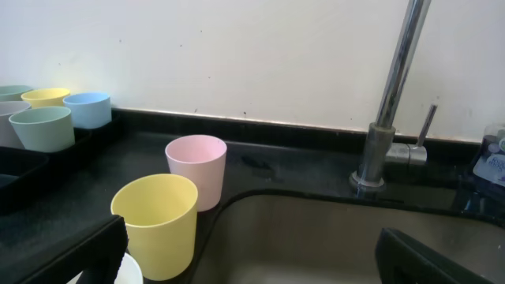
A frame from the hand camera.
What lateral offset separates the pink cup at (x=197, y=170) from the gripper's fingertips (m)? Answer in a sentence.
The lateral shift required before the jaws line up with the pink cup at (x=197, y=170) is 0.067 meters left.

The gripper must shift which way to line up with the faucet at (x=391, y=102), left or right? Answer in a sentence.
Compared with the jaws, the faucet at (x=391, y=102) is off to the right.

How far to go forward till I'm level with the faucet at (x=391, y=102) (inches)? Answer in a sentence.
The approach-axis offset between the TCP and the faucet at (x=391, y=102) is 10.9 inches.

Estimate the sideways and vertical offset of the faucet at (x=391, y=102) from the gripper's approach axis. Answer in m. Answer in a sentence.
It's 0.190 meters right and 0.042 meters down in the gripper's frame.

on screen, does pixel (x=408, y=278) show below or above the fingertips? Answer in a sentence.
Pixel (x=408, y=278) appears below the fingertips in the image.

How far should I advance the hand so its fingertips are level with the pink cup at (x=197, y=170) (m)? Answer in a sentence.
Looking down the gripper's axis, the fingertips are behind the pink cup at (x=197, y=170) by 0.183 meters.

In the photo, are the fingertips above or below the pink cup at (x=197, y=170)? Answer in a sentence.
In the photo, the fingertips are below the pink cup at (x=197, y=170).

